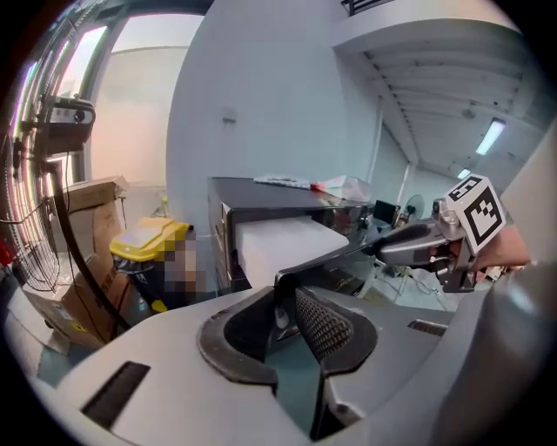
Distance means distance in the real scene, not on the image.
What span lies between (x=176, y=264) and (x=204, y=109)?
3.038ft

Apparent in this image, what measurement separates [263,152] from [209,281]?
1.042 metres

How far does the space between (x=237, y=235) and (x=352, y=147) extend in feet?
5.739

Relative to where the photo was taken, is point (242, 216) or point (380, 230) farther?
point (380, 230)

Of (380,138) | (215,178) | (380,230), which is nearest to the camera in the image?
(215,178)

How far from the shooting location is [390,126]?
1870 millimetres

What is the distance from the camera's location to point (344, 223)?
1.146 ft

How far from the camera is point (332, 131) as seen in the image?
3.678ft

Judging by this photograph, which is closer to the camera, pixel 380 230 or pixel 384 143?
pixel 380 230

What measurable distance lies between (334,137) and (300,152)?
48.7 cm

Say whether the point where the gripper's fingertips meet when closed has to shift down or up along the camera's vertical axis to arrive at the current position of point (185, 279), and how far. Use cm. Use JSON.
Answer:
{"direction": "down", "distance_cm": 32.4}

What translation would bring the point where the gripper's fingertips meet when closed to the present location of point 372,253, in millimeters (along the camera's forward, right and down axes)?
(78, 141, -3)

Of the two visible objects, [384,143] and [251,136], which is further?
[384,143]

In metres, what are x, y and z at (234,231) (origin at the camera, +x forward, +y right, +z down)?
(0.202, -0.075, 0.015)

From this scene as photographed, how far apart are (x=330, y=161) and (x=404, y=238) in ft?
4.251

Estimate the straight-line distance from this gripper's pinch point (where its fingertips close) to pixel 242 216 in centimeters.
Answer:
12.8

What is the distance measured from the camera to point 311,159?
1129 mm

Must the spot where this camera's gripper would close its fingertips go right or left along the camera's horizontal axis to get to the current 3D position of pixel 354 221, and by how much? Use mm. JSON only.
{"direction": "right", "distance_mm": 225}

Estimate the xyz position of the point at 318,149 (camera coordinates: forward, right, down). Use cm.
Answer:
(112.1, 34.1, -68.3)

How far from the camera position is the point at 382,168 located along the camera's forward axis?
2.230 m

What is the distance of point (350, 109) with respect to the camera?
1.119m

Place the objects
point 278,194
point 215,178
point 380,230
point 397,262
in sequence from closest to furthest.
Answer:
point 397,262 → point 278,194 → point 215,178 → point 380,230

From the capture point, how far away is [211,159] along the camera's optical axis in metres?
0.734

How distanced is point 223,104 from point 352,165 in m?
1.526

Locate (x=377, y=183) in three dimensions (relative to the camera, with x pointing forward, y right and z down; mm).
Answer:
(2290, 1950, -792)

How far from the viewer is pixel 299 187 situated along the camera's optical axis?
1.750 feet

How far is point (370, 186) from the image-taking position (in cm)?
48.7
